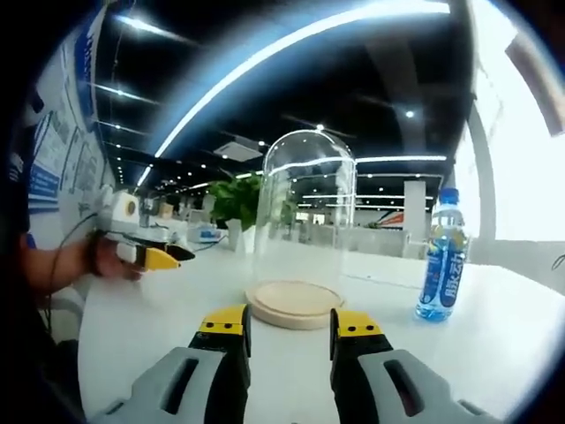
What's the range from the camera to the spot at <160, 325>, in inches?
That's 5.7 in.
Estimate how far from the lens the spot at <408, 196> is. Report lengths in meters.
Close to 4.188 m.
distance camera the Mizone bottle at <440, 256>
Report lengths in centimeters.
Its depth is about 20.5 cm.
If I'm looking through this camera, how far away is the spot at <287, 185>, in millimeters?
242 mm or so.
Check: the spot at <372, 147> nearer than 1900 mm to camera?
no
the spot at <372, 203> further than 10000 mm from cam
no
